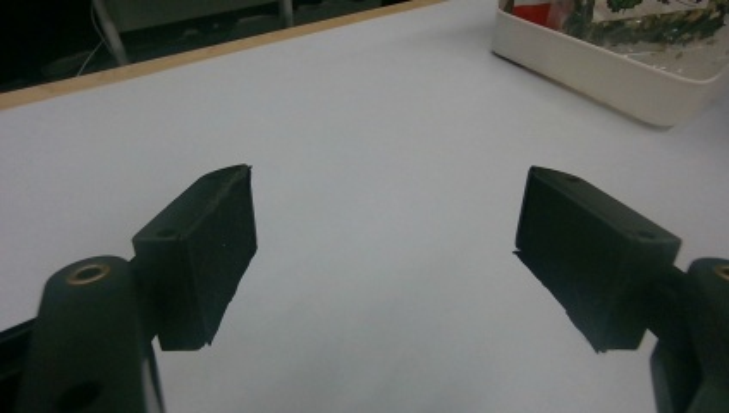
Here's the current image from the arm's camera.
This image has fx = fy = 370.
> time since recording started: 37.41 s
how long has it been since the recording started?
it's been 37.41 s since the recording started.
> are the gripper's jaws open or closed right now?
wide open
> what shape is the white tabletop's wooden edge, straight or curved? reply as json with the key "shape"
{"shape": "straight"}
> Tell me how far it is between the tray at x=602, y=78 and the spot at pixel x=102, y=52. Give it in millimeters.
1865 millimetres.
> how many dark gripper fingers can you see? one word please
two
